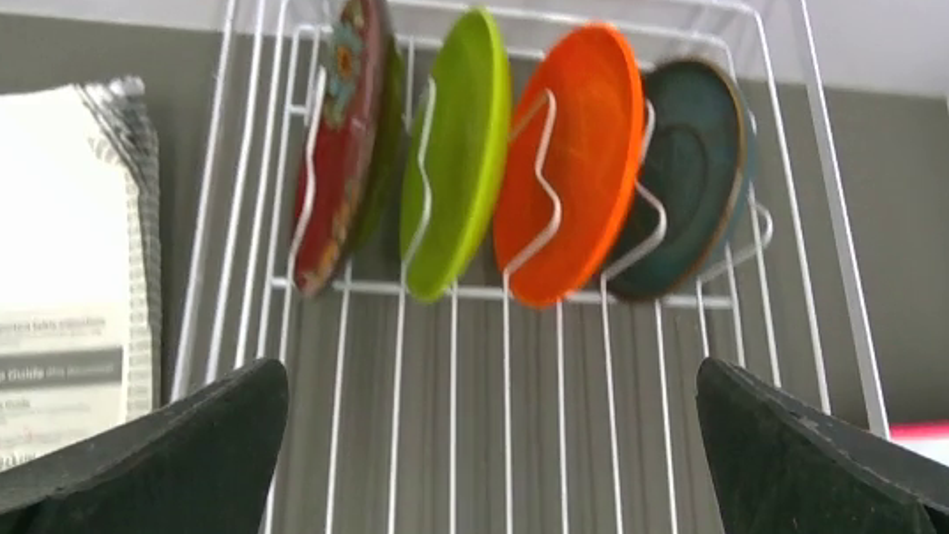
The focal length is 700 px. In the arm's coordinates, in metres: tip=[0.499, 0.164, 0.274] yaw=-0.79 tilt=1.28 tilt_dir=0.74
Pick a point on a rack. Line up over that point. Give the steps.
Rack: at (493, 520)
Going straight down, the gripper lands at: (421, 496)
Gap right in the image ≈ 0.040 m
Gap up in the image ≈ -0.011 m
Image right, in the arm's axes = (cos(yaw), sin(yaw)) = (cos(-0.79), sin(-0.79)) = (0.704, -0.710)
Image up, in the arm's axes = (-sin(yaw), cos(yaw)) = (0.710, 0.704)
Move = gap right × image right + gap up × image up = 0.040 × (0.704, -0.710) + (-0.011) × (0.710, 0.704) = (0.020, -0.036) m
Target = tip + move = (0.499, 0.164) + (0.020, -0.036) = (0.519, 0.128) m
Distance to move = √(0.020² + (-0.036)²) = 0.041 m
Lined up to begin with (within 0.02 m)? 0.041 ≥ 0.02, so no
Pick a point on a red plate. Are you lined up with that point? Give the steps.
Red plate: at (359, 43)
Going straight down, the gripper lands at: (421, 496)
Gap right in the image ≈ -0.047 m
Gap up in the image ≈ 0.186 m
Image right, in the arm's axes = (cos(yaw), sin(yaw)) = (cos(-0.79), sin(-0.79)) = (0.704, -0.710)
Image up, in the arm's axes = (-sin(yaw), cos(yaw)) = (0.710, 0.704)
Move = gap right × image right + gap up × image up = -0.047 × (0.704, -0.710) + 0.186 × (0.710, 0.704) = (0.099, 0.164) m
Target = tip + move = (0.499, 0.164) + (0.099, 0.164) = (0.598, 0.328) m
Distance to move = √(0.099² + 0.164²) = 0.192 m
Lined up (within 0.02 m)? 0.192 ≥ 0.02, so no
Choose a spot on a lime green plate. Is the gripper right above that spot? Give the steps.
Lime green plate: at (465, 154)
Going straight down, the gripper lands at: (421, 496)
Gap right in the image ≈ 0.005 m
Gap up in the image ≈ 0.137 m
Image right, in the arm's axes = (cos(yaw), sin(yaw)) = (cos(-0.79), sin(-0.79)) = (0.704, -0.710)
Image up, in the arm's axes = (-sin(yaw), cos(yaw)) = (0.710, 0.704)
Move = gap right × image right + gap up × image up = 0.005 × (0.704, -0.710) + 0.137 × (0.710, 0.704) = (0.101, 0.093) m
Target = tip + move = (0.499, 0.164) + (0.101, 0.093) = (0.600, 0.257) m
Distance to move = √(0.101² + 0.093²) = 0.137 m
Lined up (within 0.02 m)? 0.137 ≥ 0.02, so no
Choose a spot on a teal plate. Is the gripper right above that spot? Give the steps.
Teal plate: at (697, 160)
Going straight down, the gripper lands at: (421, 496)
Gap right in the image ≈ 0.122 m
Gap up in the image ≈ 0.151 m
Image right, in the arm's axes = (cos(yaw), sin(yaw)) = (cos(-0.79), sin(-0.79)) = (0.704, -0.710)
Image up, in the arm's axes = (-sin(yaw), cos(yaw)) = (0.710, 0.704)
Move = gap right × image right + gap up × image up = 0.122 × (0.704, -0.710) + 0.151 × (0.710, 0.704) = (0.193, 0.020) m
Target = tip + move = (0.499, 0.164) + (0.193, 0.020) = (0.692, 0.184) m
Distance to move = √(0.193² + 0.020²) = 0.194 m
Lined up (within 0.02 m)? 0.194 ≥ 0.02, so no
